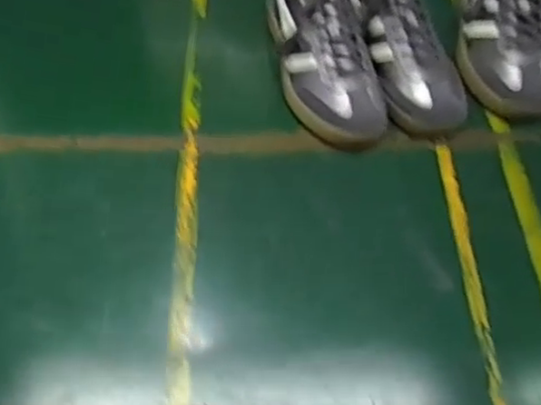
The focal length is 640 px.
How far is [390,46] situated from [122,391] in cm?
48.3

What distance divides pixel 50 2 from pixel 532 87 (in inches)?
24.18

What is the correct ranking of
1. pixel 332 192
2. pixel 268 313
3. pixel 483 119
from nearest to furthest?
pixel 268 313, pixel 332 192, pixel 483 119

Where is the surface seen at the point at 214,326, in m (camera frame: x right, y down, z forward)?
(-0.053, 0.116, 0.588)

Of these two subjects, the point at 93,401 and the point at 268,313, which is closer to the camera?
the point at 93,401

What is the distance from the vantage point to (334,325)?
0.596 m

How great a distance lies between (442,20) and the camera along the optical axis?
92.7 cm

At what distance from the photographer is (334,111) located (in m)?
0.724

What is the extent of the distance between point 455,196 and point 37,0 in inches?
23.29

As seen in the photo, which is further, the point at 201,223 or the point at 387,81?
the point at 387,81

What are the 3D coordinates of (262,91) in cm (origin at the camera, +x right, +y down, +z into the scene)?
(-1.4, -17.5, 101.6)

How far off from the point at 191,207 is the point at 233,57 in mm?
440

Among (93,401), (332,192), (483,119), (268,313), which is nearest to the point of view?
(93,401)

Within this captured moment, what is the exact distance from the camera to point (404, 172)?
0.723 meters

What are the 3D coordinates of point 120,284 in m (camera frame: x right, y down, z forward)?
(-0.148, 0.081, 0.609)

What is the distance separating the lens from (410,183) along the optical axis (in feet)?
2.336

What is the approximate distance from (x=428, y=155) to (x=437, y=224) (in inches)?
3.87

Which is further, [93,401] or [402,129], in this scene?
[402,129]

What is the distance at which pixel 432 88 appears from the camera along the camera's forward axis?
2.399 ft

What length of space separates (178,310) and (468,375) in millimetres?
259

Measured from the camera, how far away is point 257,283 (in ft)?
2.038

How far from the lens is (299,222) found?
0.671 m

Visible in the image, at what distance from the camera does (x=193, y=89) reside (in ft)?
2.571
